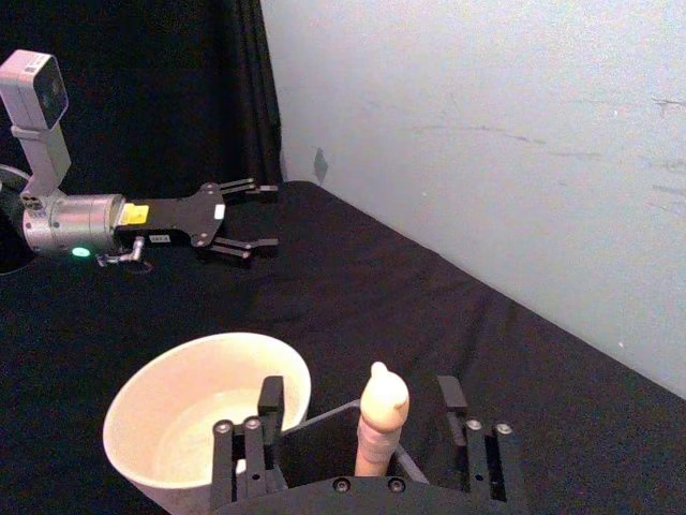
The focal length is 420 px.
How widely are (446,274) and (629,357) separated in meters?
0.21

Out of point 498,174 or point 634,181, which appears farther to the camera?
point 498,174

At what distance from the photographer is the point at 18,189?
0.38 metres

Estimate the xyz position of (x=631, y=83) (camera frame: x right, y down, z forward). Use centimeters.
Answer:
(21.9, -13.2, 31.5)

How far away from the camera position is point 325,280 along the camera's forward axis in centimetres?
53.6

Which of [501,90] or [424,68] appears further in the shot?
[424,68]

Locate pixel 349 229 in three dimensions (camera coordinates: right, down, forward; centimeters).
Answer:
(1.5, -4.6, 67.3)

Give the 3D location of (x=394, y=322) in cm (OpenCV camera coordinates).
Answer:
(5.8, 6.9, 45.0)

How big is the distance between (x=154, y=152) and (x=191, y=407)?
2.493 feet

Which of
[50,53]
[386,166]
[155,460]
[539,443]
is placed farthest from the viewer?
[50,53]

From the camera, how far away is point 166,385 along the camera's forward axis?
31.1 cm

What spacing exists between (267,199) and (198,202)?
0.07 m

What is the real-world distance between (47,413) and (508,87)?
0.52 meters

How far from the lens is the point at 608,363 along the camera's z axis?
1.218 ft

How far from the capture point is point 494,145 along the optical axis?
44.8cm

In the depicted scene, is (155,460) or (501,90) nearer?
(155,460)

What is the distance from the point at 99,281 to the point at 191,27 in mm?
600

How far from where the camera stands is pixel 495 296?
47.6 cm

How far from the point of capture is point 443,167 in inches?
20.93

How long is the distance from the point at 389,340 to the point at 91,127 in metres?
0.79

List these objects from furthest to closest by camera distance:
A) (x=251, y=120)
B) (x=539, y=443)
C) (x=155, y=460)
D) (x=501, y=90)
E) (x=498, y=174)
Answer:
(x=251, y=120)
(x=498, y=174)
(x=501, y=90)
(x=539, y=443)
(x=155, y=460)

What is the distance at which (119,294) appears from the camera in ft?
1.75

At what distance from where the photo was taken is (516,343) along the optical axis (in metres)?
0.40
